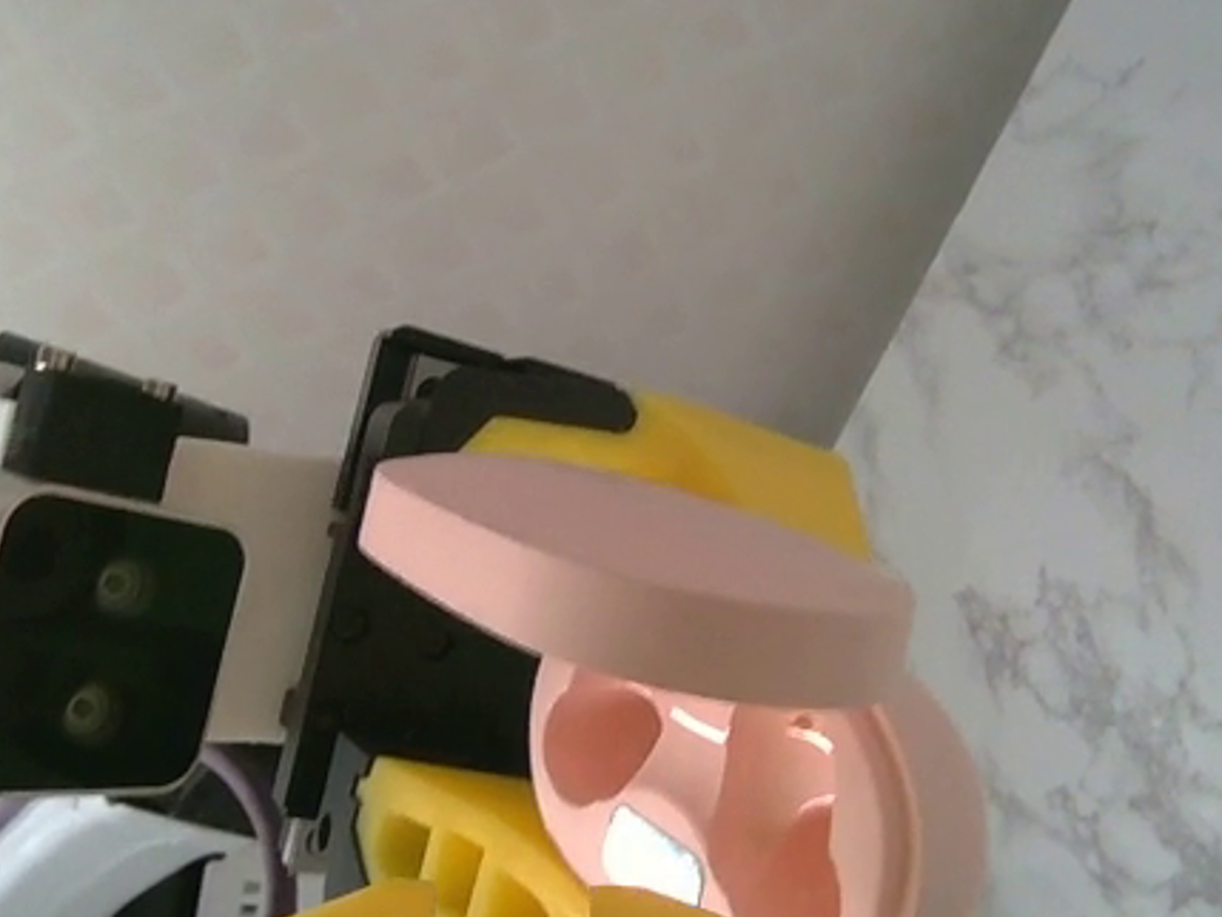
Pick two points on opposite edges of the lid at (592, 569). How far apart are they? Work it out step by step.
True size: about 5.0 cm
Edge pixels: (365, 512), (903, 647)
Size in the image = sqrt((903 - 365)^2 + (647 - 512)^2) = 555 px
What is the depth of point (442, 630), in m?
0.185
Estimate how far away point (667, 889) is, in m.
0.119
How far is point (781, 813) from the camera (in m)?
0.113
